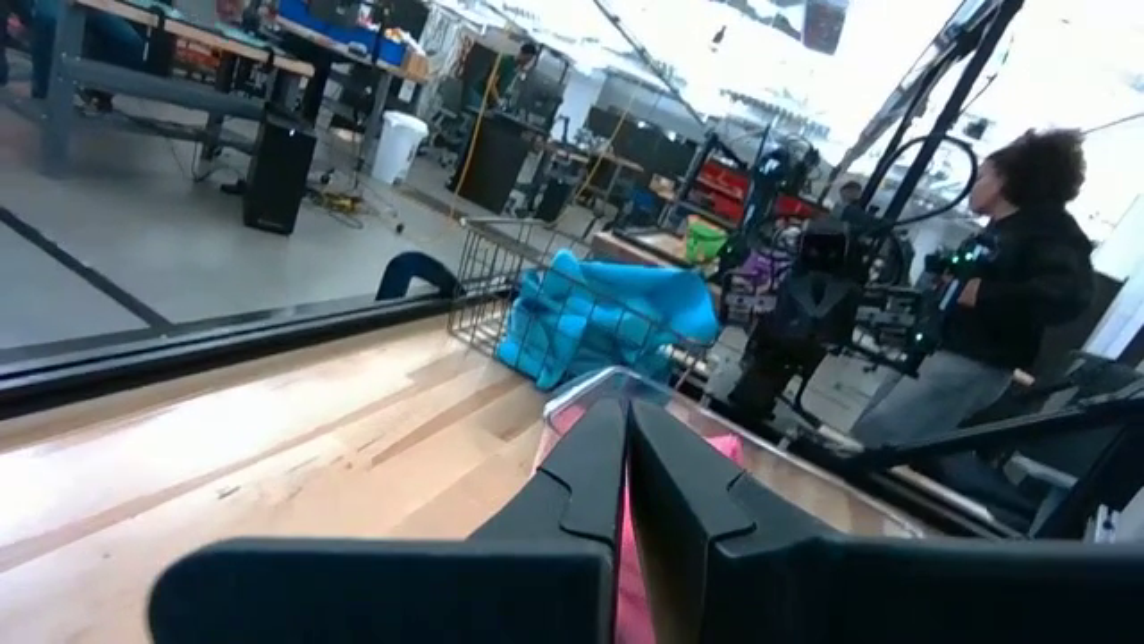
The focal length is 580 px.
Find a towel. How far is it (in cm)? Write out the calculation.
Location: (578, 331)
Edge pixels: (510, 313), (704, 343)
Apparent span = √((704 - 510)² + (343 - 313)²) = 196 px
True span ≈ 20.4 cm
Depth = focal length · true span / apparent span = 580 · 20.4 / 196 = 60.4 cm
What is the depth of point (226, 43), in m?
2.995
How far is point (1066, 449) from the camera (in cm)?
62.6
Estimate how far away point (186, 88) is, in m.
3.091
